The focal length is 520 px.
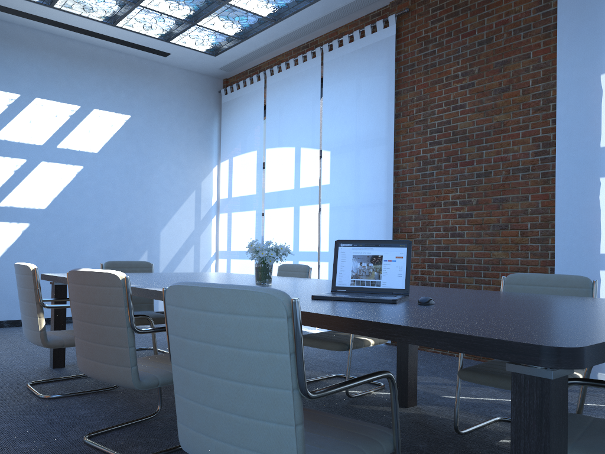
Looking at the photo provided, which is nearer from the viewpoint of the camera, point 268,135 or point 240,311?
point 240,311

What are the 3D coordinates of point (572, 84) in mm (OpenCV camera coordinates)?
(2302, -1391, 4468)

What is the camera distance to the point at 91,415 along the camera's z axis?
3.23m

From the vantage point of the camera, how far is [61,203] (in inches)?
287

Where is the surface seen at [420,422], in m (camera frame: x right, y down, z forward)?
(0.73, 1.07, 3.21)

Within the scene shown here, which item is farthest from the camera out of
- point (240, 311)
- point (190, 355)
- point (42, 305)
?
point (42, 305)

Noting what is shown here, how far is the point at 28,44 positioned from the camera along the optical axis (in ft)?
23.0

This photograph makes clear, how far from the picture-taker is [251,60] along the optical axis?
8.01m

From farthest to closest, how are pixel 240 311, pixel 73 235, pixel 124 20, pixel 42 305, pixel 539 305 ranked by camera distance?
pixel 73 235, pixel 124 20, pixel 42 305, pixel 539 305, pixel 240 311

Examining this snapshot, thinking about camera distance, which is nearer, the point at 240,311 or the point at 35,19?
the point at 240,311

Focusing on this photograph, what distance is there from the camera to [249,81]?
26.9 ft

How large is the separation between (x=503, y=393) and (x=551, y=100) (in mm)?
2615

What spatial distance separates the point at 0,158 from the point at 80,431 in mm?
5194

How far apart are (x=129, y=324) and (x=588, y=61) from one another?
13.8ft

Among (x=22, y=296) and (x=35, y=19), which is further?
(x=35, y=19)

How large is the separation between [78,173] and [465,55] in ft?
17.6

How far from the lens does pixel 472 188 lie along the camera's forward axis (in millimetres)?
5256

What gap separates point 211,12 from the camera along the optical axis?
6508 mm

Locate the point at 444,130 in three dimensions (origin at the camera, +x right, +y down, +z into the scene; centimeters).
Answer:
(150, -124, 553)

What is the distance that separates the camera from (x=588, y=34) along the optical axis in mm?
4373

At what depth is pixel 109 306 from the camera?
2.49 m

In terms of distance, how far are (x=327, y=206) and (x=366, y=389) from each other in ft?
10.7

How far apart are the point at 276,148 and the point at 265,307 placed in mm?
6474
